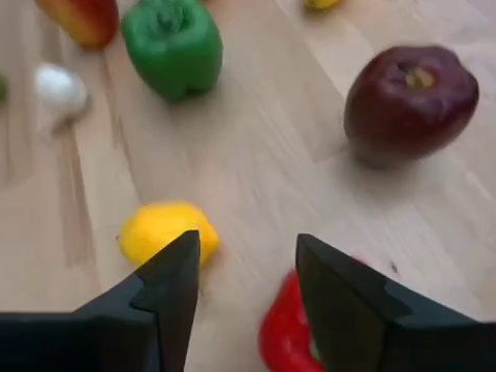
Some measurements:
Q: Pushing the red pepper at pixel (285,340) over toward the green pepper at pixel (171,34): left or right, camera view?
A: left
Q: Which side of the green pepper at pixel (171,34) would I tap, left or right as seen in the image, to move it closer to the red pepper at pixel (285,340)?
A: left
Q: In an image editor, if I drag the gripper horizontally until it overlaps the lemon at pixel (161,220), which direction, right or left, do I drag?
A: left
Q: Trimming one side off the image so that the lemon is cut out, which side goes, the left or right?
A: left
Q: If the true camera distance of the green pepper at pixel (171,34) were mistakenly recorded as the distance of the red pepper at pixel (285,340), would the recorded value for the red pepper at pixel (285,340) be too low or too high?
A: too high
